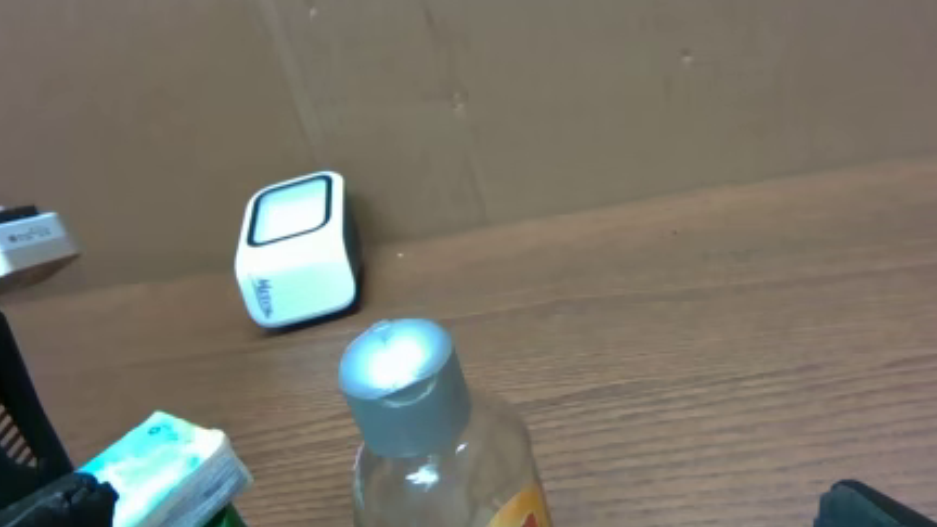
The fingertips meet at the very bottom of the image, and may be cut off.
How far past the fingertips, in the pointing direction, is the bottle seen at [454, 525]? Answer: 2.6 in or so.
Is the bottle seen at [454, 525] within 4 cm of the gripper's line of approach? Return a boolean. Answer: false
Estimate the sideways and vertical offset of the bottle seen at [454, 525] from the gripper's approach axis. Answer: It's 0.3 in left and 2.8 in down.
